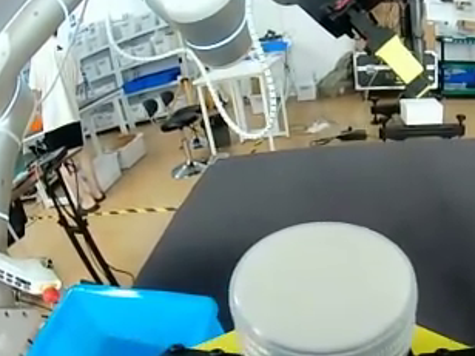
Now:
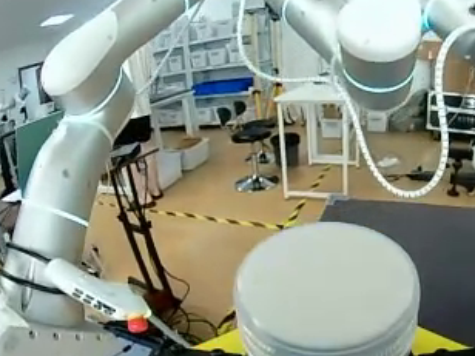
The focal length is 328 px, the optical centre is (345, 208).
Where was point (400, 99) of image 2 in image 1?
[239, 49]
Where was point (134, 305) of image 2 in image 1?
[46, 277]
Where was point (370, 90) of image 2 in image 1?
[204, 48]
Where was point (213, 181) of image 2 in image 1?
[151, 173]
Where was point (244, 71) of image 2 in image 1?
[171, 61]
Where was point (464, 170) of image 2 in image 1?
[393, 123]
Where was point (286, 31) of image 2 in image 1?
hidden
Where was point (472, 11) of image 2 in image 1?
out of view
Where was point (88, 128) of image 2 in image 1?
out of view
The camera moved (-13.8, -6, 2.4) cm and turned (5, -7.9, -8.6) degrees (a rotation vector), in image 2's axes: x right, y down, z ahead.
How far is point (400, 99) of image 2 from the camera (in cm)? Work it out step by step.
In image 1: (239, 49)
Lens distortion: too large to triangulate
Depth by eye: about 43.5 cm
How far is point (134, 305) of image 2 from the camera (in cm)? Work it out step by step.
In image 1: (46, 277)
Lens distortion: too large to triangulate
Depth by eye: about 35.3 cm
